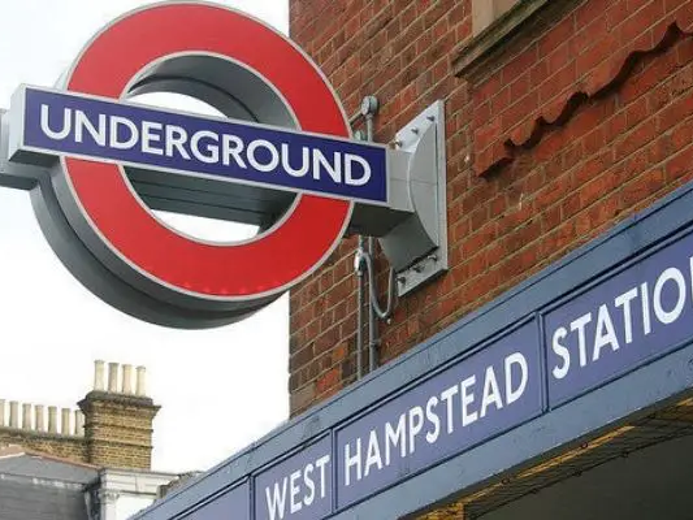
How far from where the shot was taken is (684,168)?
6.24 m

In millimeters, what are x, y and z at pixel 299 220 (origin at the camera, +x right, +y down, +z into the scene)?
(-177, -150, 7201)

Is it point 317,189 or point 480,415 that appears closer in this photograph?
point 480,415

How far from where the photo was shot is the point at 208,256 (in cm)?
702

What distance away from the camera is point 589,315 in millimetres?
4973

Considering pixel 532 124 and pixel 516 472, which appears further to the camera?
pixel 532 124

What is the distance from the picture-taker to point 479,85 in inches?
298

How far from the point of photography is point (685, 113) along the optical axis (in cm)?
628

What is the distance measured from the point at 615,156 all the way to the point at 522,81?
29.6 inches

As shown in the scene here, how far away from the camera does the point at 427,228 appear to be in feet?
24.7

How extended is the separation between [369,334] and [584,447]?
115 inches

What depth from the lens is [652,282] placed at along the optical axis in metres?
4.76

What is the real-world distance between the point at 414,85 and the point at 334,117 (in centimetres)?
70

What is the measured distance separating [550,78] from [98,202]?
5.67 feet

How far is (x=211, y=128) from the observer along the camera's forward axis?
7.12 metres

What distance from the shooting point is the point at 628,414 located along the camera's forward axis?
4.78 metres

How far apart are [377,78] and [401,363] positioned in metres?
2.82

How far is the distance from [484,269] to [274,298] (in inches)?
32.8

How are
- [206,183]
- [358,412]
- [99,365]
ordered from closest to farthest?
[358,412], [206,183], [99,365]

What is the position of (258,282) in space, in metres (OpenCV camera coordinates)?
(-0.33, 0.08, 7.07)

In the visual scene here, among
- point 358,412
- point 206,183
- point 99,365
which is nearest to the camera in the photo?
point 358,412

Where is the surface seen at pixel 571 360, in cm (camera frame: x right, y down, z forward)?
(59, 27, 502)

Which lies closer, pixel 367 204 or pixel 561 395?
pixel 561 395
